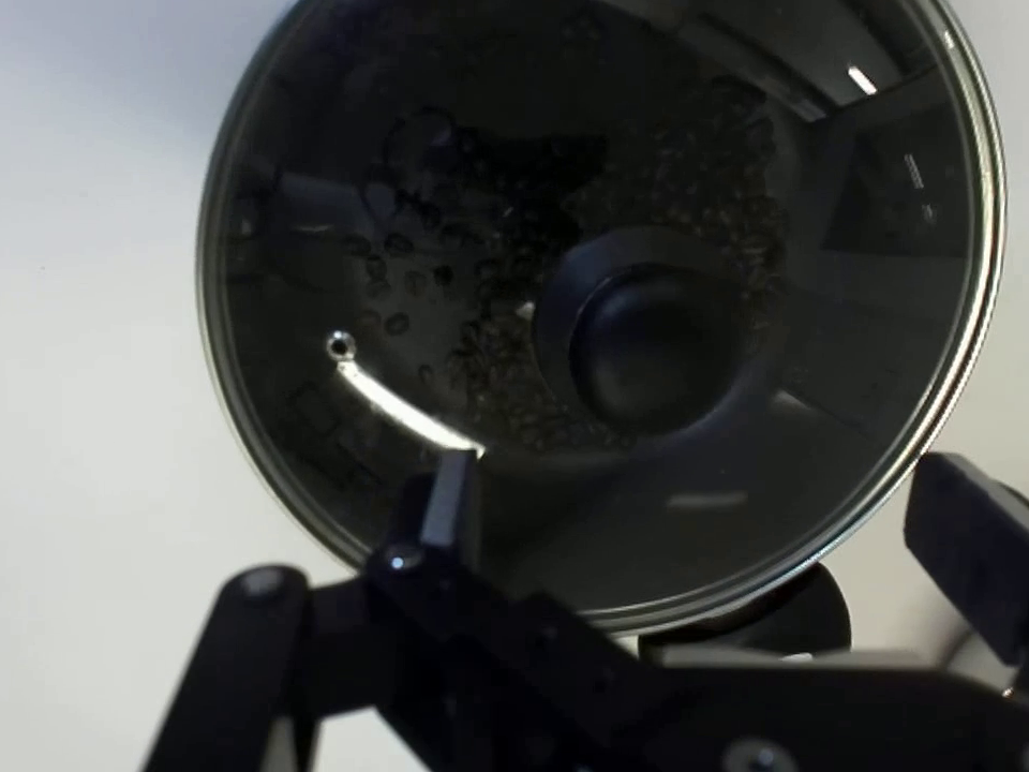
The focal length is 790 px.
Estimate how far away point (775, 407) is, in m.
0.348
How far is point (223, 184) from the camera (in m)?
0.216
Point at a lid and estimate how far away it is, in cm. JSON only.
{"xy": [692, 277], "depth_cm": 20.6}
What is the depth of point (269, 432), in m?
0.250
